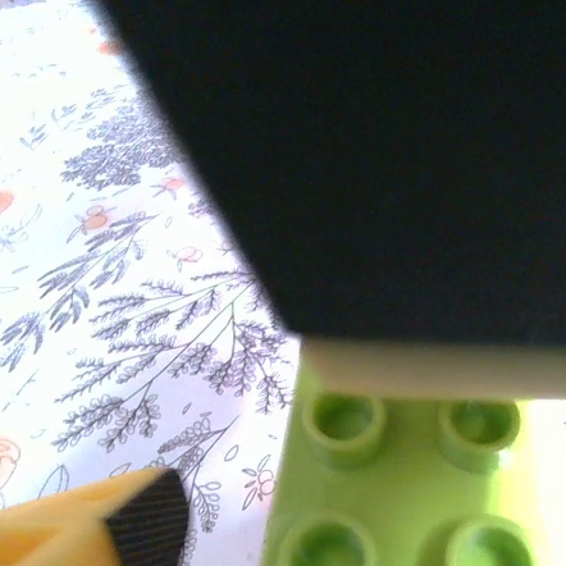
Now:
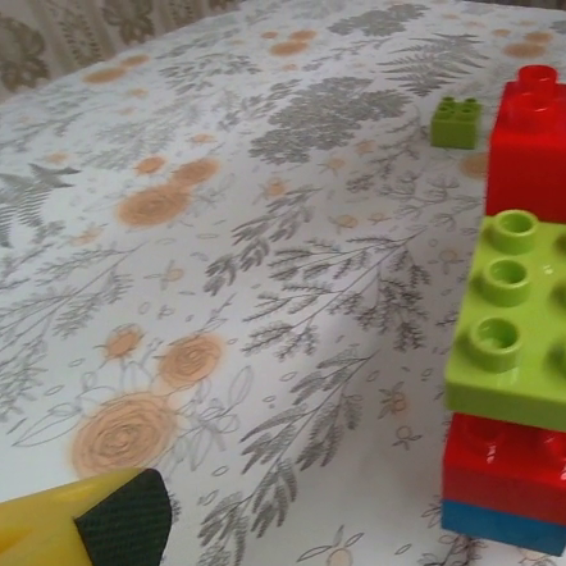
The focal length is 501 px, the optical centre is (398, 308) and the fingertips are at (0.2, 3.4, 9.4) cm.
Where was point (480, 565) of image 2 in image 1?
out of view
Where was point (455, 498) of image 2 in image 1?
out of view
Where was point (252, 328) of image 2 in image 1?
[68, 410]
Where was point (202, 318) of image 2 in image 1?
out of view
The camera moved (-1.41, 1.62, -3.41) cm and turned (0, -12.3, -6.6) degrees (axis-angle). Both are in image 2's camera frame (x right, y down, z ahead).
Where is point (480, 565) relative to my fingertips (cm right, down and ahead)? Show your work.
Match in image 1: out of view, so can't triangulate
Depth by eye ~ 16.1 cm
Right of the camera ~ 2.7 cm
Down from the camera ~ 8.4 cm
From the fingertips = (right, down, depth) - fingertips = (2.7, 8.4, 16.1) - (0.2, 3.4, 9.4) = (2.5, 5.0, 6.7) cm
Between the fingers? no
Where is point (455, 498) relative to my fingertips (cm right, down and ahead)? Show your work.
Match in image 1: out of view, so can't triangulate
Depth by eye ~ 11.7 cm
Right of the camera = (x - centre x) * depth / focal length = (455 - 398) * 11.7 / 501 = 1.3 cm
Down from the camera = (y - centre y) * depth / focal length = (498 - 308) * 11.7 / 501 = 4.4 cm
From the fingertips = (right, down, depth) - fingertips = (1.3, 4.4, 11.7) - (0.2, 3.4, 9.4) = (1.1, 1.0, 2.3) cm
Between the fingers? no
